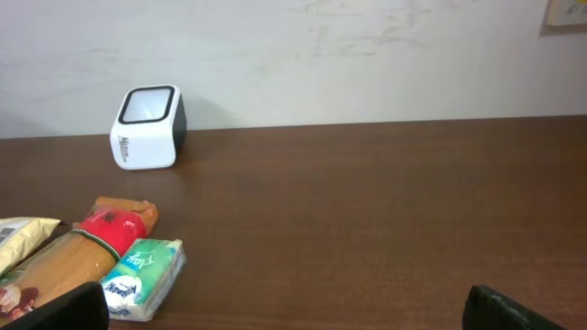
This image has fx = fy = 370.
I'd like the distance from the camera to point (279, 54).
57.9cm
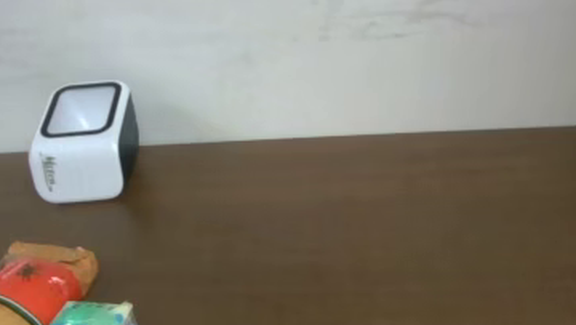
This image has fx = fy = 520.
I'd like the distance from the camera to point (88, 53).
61.0cm
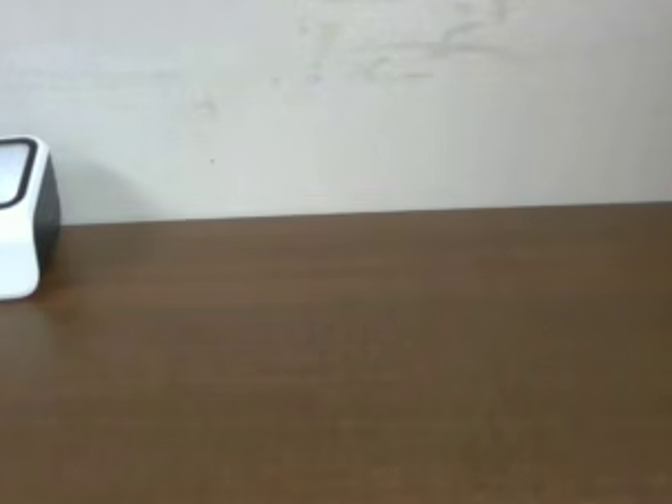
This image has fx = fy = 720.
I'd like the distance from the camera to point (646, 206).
63.8cm
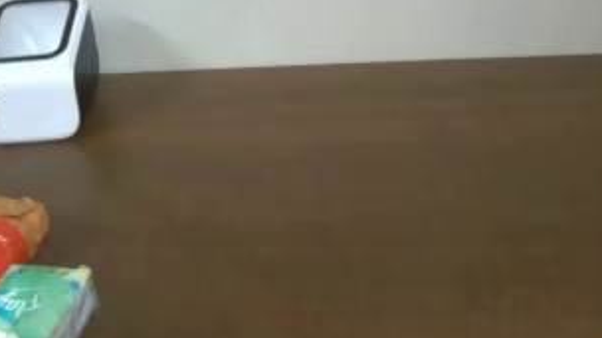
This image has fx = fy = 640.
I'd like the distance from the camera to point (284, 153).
49.3cm
